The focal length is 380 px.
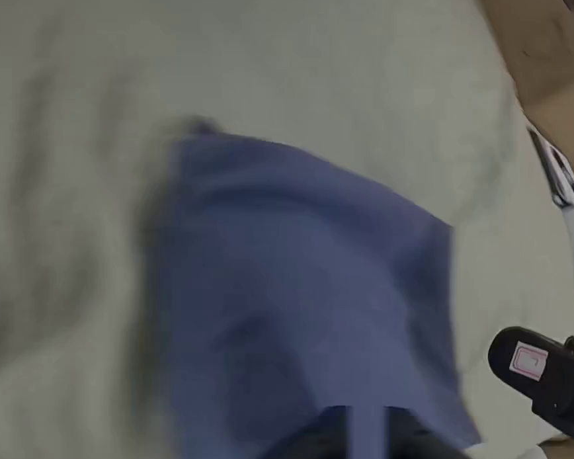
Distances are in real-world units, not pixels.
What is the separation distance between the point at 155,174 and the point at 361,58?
24.1 cm

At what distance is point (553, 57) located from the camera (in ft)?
1.983

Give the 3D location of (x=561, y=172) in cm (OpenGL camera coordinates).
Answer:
(55.9, 12.9, -62.9)

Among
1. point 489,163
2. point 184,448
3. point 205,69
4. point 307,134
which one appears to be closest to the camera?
point 184,448

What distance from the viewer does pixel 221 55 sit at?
0.243 m

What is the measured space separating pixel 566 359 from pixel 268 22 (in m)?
0.320

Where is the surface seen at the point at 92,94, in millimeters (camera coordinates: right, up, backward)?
(-110, 73, -185)

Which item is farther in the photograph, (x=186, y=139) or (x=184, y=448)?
(x=186, y=139)

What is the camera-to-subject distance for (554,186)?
1.917 feet

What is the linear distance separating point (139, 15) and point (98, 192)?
0.127 metres

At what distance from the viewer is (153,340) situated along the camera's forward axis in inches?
6.55

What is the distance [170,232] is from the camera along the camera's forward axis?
18.5 cm

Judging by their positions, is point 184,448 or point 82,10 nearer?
point 184,448

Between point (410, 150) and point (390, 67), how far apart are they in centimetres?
10.3

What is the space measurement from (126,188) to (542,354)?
24.2cm

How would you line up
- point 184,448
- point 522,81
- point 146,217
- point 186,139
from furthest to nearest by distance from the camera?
1. point 522,81
2. point 186,139
3. point 146,217
4. point 184,448

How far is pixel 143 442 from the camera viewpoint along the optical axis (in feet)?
0.481

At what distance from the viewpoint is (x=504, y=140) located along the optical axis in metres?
0.498

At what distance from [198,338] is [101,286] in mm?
51

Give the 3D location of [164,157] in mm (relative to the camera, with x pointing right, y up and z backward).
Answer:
(-68, 39, -200)

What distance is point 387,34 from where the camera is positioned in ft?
1.268

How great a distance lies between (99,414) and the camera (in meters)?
0.141

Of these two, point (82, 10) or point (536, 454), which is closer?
point (82, 10)
